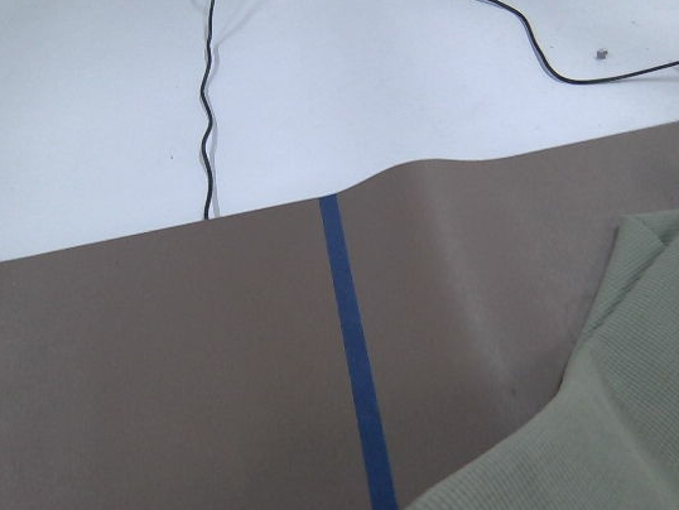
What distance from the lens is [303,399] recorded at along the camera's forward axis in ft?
0.857

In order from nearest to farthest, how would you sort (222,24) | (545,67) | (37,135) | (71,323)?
1. (71,323)
2. (545,67)
3. (37,135)
4. (222,24)

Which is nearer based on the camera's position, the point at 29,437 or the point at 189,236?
the point at 29,437

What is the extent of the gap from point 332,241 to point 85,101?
1.354ft

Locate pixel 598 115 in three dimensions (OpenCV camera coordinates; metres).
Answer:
(0.219, -0.118, 0.496)

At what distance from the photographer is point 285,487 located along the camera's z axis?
0.239 metres

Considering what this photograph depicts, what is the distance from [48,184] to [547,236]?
1.444 ft

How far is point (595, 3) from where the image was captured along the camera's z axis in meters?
0.591

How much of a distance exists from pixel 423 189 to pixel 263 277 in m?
0.099

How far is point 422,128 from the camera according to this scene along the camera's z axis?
51.5cm

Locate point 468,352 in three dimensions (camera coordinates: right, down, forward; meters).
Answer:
(0.058, 0.044, 0.263)

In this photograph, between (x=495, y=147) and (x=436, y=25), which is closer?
(x=495, y=147)

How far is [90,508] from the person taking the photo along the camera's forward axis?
24.6 centimetres

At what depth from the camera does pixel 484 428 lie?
0.241 metres

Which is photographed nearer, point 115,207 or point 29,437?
point 29,437

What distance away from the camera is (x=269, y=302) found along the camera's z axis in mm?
296

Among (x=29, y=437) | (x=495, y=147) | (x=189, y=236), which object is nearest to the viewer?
(x=29, y=437)

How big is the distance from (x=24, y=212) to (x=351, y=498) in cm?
41.9

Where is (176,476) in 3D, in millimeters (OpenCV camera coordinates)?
(-70, 95, 248)

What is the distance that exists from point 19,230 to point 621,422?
47.8cm

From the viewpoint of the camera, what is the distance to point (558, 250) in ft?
0.949

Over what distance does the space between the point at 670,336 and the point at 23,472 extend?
0.292 m

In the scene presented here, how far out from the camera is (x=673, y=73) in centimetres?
51.5
